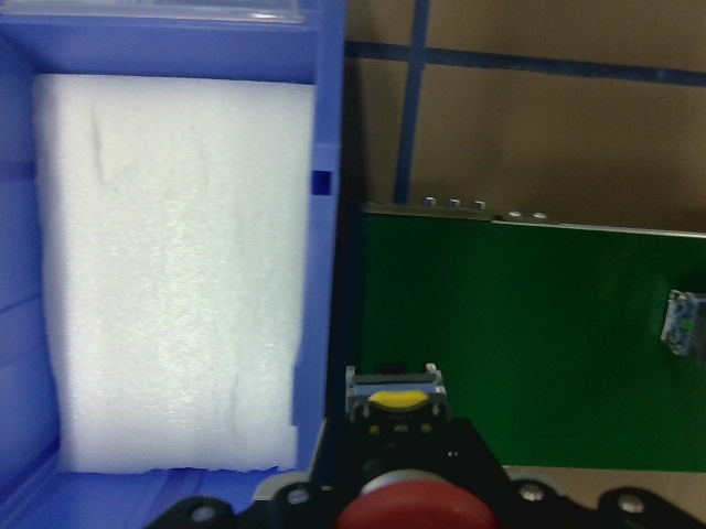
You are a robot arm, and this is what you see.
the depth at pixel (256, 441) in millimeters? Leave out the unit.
344

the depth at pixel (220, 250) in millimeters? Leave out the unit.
319

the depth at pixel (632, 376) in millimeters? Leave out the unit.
303

